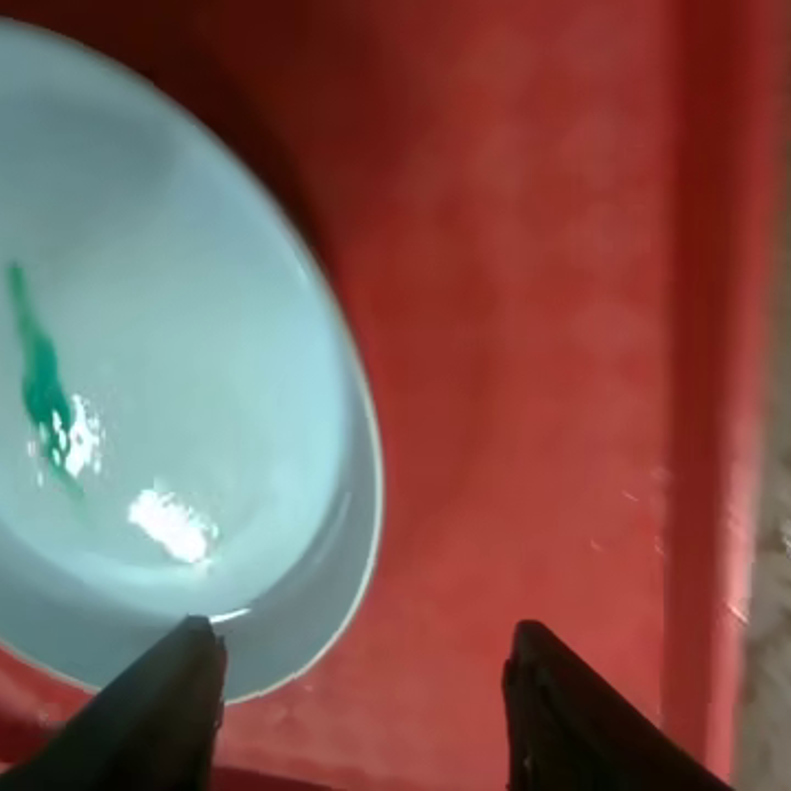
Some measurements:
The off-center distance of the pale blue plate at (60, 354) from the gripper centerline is 83 mm left.
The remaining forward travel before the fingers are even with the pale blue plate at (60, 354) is 111 mm.
